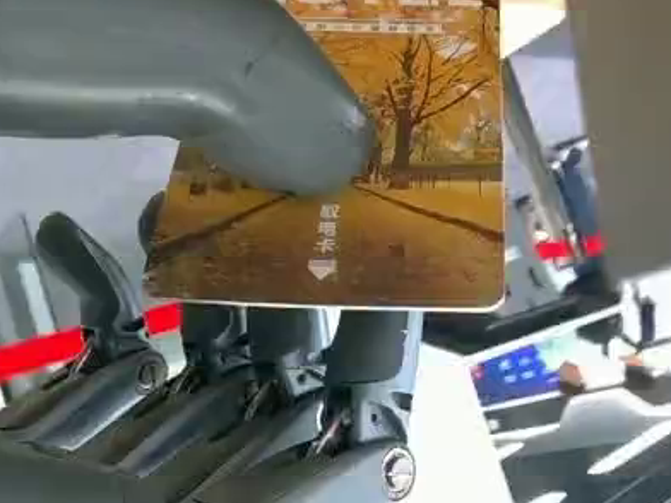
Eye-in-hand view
### How far off is the point at <622, 177> from whoever took this picture?
Approximately 31 centimeters

### How far off is the point at <449, 325> from whoever took this picture?
Approximately 151 centimeters

### How far off is the point at <118, 199> from whoever took this picture?
Approximately 311 centimeters

### How far off is the point at <118, 171> from whoever took this picture?
Approximately 285 centimeters

### How far off is the point at <615, 467> from whoever took this picture?
Approximately 639 centimeters

### How far off is the point at <55, 163> from whoever took this picture?
Approximately 260 centimeters

### Any idea how far the point at <72, 171> is from the point at <449, 325>?
Approximately 174 centimeters

